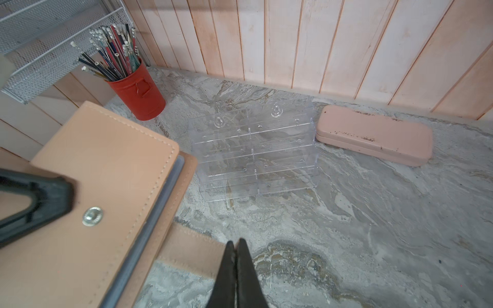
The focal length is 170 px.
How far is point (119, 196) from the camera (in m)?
0.092
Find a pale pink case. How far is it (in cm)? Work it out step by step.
Position in the image: (373, 135)
Edges: (370, 156), (379, 114)
Apparent span = √((379 − 370)² + (156 − 114)²) = 43 px
True span ≈ 7.3 cm
Depth = focal length × true span / apparent span = 170 × 7.3 / 43 = 28.9 cm
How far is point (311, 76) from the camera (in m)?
0.416
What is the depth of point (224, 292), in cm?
6.2
